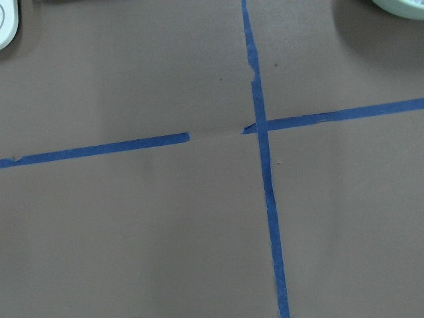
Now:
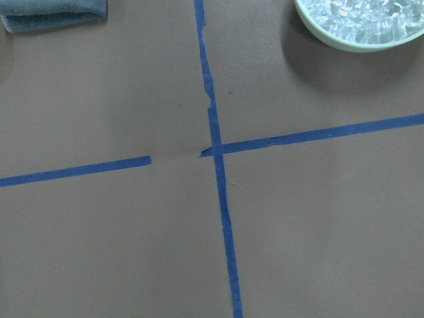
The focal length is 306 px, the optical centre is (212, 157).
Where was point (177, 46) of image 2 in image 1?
[219, 14]
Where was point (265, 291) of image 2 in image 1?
[312, 277]
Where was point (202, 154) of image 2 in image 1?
[245, 131]
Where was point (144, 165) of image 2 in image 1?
[181, 143]
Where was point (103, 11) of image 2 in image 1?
out of view
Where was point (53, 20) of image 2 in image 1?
out of view
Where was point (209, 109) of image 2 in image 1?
[252, 83]
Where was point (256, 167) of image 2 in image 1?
[303, 145]
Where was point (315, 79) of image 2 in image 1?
[370, 51]
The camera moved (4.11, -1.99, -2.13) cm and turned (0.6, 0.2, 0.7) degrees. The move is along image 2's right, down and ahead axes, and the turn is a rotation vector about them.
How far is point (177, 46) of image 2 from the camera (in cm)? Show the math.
In image 1: (219, 14)
Lens distortion: small
With the camera's turn undone = (219, 14) rotated by (-0.6, -0.2, -0.7) degrees = (216, 18)
Parallax in x = 216 - 177 = 39 px
Pixels from centre = 216 - 212 = 4 px
Depth = (focal length × move right - pixels from centre × move ahead) / parallax = (306 × 4.11 - 4 × (-2.13)) / 39 = (1257.66 - (-8.52)) / 39 = 1266.18 / 39 = 32.5 cm
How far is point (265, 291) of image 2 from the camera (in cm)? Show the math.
In image 1: (312, 277)
Lens distortion: small
With the camera's turn undone = (312, 277) rotated by (-0.6, -0.2, -0.7) degrees = (313, 279)
Parallax in x = 313 - 265 = 48 px
Pixels from centre = 313 - 212 = 101 px
Depth = (focal length × move right - pixels from centre × move ahead) / parallax = (306 × 4.11 - 101 × (-2.13)) / 48 = (1257.66 - (-215.13)) / 48 = 1472.79 / 48 = 30.7 cm
